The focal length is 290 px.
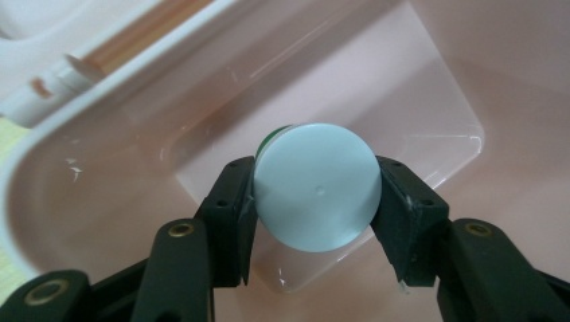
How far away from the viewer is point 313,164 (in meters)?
0.089

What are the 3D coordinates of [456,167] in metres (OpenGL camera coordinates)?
(0.131, -0.004, -0.222)

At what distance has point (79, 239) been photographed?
0.307 ft

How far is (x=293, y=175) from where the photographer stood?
0.089 meters

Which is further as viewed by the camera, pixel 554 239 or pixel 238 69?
pixel 238 69

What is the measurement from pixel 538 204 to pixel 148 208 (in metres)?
0.209

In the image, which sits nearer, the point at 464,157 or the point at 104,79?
the point at 104,79

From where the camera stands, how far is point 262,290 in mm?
219

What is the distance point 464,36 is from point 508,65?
1.32 inches

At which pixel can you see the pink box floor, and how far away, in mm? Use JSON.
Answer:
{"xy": [429, 87], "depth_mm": 211}

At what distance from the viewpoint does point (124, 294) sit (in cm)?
6.4

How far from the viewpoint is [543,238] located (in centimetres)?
14.4

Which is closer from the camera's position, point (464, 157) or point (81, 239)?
point (81, 239)

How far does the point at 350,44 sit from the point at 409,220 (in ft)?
0.521

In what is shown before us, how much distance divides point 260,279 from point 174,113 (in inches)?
5.30

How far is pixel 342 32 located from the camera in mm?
198

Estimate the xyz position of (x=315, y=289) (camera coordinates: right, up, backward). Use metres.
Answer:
(0.023, -0.098, -0.223)

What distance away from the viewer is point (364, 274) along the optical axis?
205 mm
